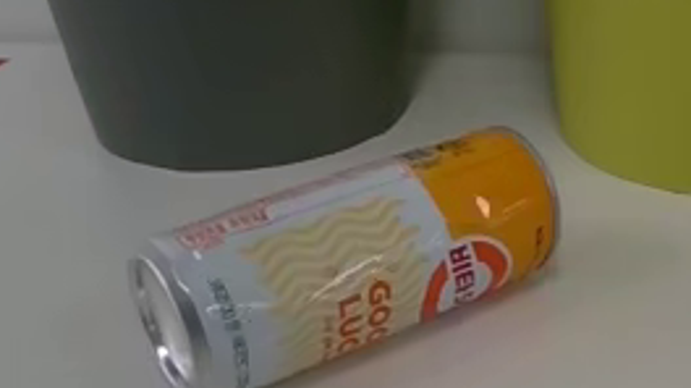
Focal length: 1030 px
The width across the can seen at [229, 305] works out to 2 inches.
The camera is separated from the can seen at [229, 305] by 11 inches.
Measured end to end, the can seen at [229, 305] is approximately 5 inches.
